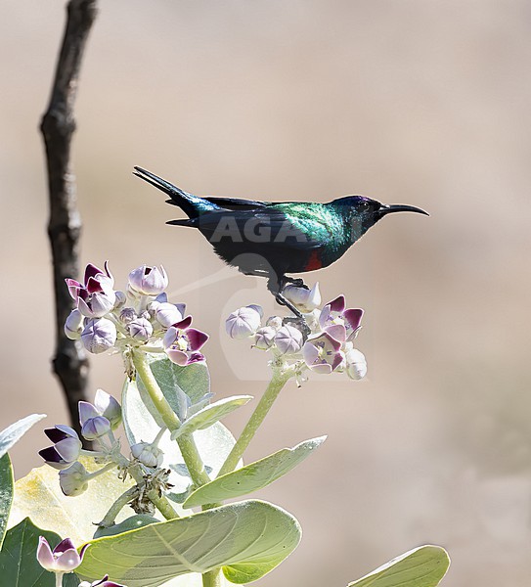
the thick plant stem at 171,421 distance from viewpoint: 55.7 centimetres
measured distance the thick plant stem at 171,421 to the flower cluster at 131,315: 4.5 centimetres
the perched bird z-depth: 61.5 centimetres
